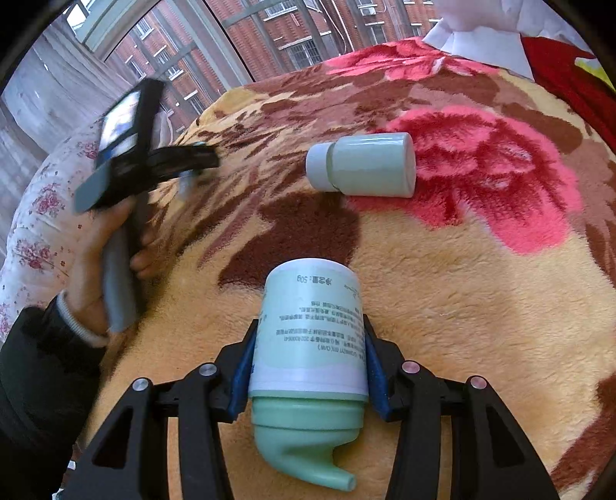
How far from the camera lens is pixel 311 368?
6.8cm

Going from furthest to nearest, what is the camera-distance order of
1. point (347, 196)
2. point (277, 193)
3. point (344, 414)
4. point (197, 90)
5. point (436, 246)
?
point (197, 90) → point (277, 193) → point (347, 196) → point (436, 246) → point (344, 414)

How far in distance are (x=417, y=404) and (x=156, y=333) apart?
0.19 metres

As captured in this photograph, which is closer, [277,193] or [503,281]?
[503,281]

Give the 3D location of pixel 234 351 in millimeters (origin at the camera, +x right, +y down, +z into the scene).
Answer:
(-30, 33, 85)

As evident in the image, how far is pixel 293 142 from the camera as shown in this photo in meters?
0.22

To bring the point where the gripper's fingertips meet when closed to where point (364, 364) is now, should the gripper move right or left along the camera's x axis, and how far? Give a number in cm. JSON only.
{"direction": "right", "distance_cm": 1.9}

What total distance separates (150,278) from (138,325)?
5.3 cm

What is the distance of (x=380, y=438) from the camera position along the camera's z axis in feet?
0.24

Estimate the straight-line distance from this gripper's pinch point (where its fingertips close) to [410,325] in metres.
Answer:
0.05

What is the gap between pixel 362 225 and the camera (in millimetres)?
143

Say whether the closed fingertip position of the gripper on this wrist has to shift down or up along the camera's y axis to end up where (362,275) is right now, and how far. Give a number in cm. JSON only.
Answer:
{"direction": "up", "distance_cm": 3.2}

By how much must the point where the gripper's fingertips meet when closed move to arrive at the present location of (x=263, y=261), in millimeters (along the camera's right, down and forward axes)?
(-33, -40, 32)

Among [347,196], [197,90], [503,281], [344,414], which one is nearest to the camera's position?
[344,414]

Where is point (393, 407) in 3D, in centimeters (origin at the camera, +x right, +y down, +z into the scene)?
(2.5, 4.3, 5.9)

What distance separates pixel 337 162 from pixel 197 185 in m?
0.20

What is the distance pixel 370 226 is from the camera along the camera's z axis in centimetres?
14.1

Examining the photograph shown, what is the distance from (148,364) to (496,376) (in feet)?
0.72

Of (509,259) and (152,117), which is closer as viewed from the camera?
(509,259)

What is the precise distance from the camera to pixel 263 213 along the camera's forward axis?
184mm

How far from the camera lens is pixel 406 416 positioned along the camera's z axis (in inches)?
2.16

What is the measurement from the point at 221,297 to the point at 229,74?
483 mm

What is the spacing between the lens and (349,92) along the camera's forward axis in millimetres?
251

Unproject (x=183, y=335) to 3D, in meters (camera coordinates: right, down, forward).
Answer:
(-0.092, 0.051, 0.150)

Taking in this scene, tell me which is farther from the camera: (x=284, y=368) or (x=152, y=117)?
(x=152, y=117)

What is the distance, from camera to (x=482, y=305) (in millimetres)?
91

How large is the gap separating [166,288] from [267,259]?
10.9 centimetres
